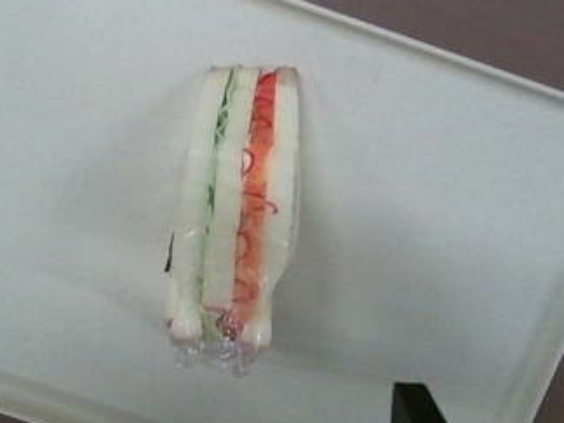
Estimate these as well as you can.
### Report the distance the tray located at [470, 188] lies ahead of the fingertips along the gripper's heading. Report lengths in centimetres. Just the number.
19.9

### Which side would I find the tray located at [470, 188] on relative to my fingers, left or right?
right

